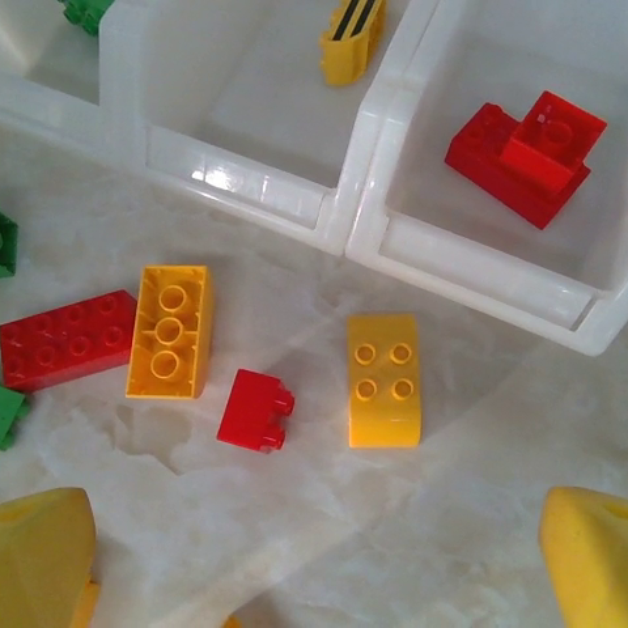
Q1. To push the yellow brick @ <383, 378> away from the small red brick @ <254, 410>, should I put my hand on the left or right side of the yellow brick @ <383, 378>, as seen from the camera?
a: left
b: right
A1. a

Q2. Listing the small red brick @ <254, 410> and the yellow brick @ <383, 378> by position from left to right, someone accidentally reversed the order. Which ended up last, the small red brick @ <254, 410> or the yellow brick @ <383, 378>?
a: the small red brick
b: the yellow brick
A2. a

